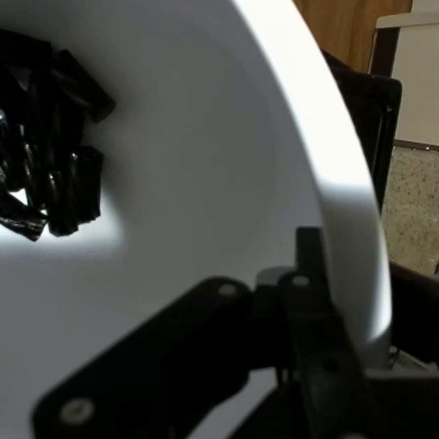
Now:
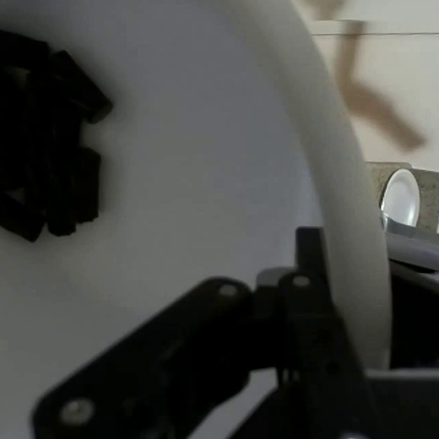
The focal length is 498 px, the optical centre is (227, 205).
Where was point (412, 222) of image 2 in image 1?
out of view
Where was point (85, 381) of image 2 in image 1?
on the gripper
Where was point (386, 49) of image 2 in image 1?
out of view
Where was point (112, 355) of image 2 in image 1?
on the gripper
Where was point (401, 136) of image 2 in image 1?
out of view
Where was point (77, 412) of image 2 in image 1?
on the gripper
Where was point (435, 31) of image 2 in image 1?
out of view
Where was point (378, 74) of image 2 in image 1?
out of view
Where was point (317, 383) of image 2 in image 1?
on the gripper
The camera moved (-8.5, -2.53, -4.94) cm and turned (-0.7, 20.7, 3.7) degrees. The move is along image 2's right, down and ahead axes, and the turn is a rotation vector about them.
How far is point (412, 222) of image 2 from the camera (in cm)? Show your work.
Same point in image 1: out of view, so can't triangulate
Depth ~ 148.4 cm
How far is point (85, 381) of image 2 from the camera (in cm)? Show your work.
Same point in image 1: it moves with the camera, so can't triangulate
Depth ~ 9.1 cm
